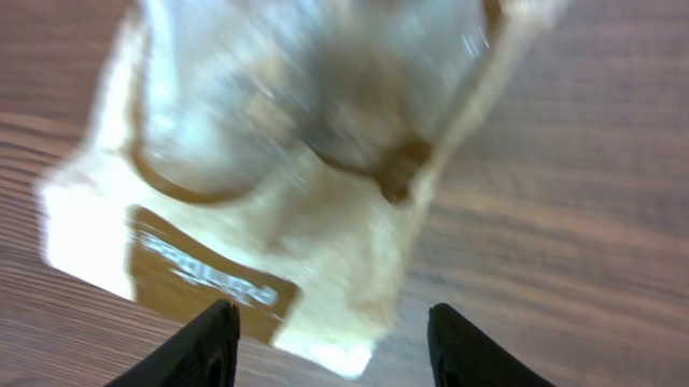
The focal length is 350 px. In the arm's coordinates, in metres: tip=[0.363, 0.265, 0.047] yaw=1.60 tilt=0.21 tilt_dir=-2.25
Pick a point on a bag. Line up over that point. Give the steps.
Bag: pixel (287, 109)
Where the gripper would land: (362, 238)
Error right in the image ≈ -0.030 m
Error up in the image ≈ 0.053 m
Image right, in the arm's axes = (cos(yaw), sin(yaw)) = (cos(1.60), sin(1.60)) = (-0.029, 1.000)
Image up, in the arm's axes = (-sin(yaw), cos(yaw)) = (-1.000, -0.029)
Move = error right × image right + error up × image up = -0.030 × (-0.029, 1.000) + 0.053 × (-1.000, -0.029) = (-0.052, -0.032) m
Target = tip + move = (0.363, 0.265) + (-0.052, -0.032) = (0.311, 0.233) m
Length of the move = √((-0.052)² + (-0.032)²) = 0.061 m
Lined up before moving (within 0.02 m)? 0.061 ≥ 0.02, so no
